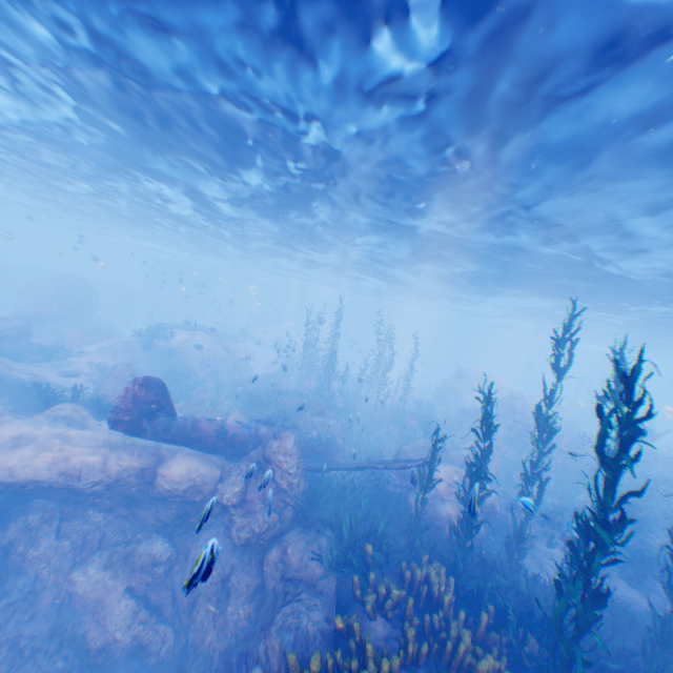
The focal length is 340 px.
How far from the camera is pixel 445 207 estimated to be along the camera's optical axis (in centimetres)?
1505

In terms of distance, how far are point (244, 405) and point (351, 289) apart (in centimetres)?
3442

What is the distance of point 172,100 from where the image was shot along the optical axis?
11320 mm

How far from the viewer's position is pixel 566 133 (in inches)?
348

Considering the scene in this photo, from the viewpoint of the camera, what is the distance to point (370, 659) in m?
5.61

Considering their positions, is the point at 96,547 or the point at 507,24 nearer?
the point at 507,24

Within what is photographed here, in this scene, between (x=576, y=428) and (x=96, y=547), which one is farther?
(x=576, y=428)

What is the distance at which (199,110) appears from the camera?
11.6 meters

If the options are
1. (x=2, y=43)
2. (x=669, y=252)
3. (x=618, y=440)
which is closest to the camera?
(x=618, y=440)

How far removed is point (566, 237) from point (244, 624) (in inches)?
749

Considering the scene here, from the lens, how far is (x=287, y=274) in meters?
51.4

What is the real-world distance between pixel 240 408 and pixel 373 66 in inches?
723

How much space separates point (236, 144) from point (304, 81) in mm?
5456

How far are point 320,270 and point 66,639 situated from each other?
35.4m

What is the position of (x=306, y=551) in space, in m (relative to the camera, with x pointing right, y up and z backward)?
(-0.86, -6.15, -9.62)

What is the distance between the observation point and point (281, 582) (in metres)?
8.78

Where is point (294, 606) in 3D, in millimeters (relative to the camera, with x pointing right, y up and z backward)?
(-930, -6037, -7531)

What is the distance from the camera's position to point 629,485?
1648 centimetres

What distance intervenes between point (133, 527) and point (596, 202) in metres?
20.2

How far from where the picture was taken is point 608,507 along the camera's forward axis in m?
5.43

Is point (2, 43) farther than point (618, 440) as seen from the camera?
Yes

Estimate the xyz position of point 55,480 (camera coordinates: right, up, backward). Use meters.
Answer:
(-8.80, -4.49, -10.53)

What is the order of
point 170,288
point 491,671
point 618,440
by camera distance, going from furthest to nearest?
point 170,288 → point 491,671 → point 618,440
